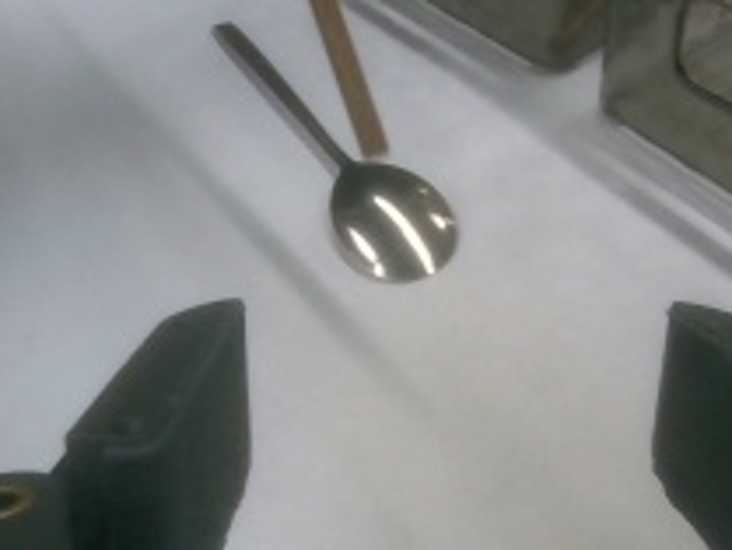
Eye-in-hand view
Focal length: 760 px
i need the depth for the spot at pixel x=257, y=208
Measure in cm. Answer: about 27.0 cm
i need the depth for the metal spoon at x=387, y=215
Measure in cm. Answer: about 25.2 cm
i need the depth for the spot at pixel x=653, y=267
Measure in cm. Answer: about 22.7 cm
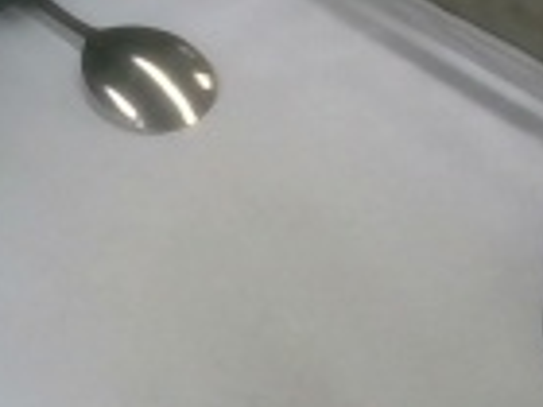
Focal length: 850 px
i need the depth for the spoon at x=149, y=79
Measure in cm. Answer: about 27.0 cm
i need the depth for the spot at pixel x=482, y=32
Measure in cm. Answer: about 27.6 cm
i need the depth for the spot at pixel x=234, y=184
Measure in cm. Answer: about 24.2 cm
